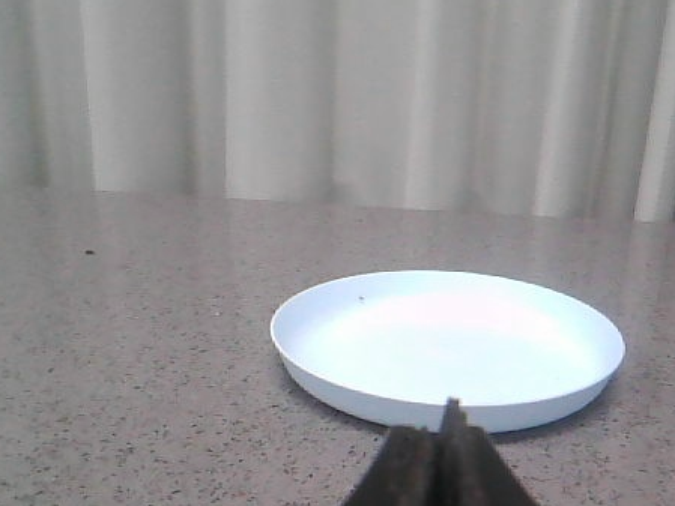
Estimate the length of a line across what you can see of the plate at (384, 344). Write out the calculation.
True span: about 17.3 cm
Edge pixels: (276, 346), (622, 355)
Span in pixels = sqrt((622 - 276)^2 + (355 - 346)^2) = 346 px
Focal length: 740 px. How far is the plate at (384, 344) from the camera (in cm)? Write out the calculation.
Distance = focal length * true span / span in pixels = 740 * 17.3 / 346 = 37.0 cm
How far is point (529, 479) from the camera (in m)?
0.293
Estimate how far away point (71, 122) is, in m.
0.711
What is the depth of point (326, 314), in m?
0.429
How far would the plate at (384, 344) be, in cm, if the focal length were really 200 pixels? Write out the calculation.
Distance = focal length * true span / span in pixels = 200 * 17.3 / 346 = 10.0 cm
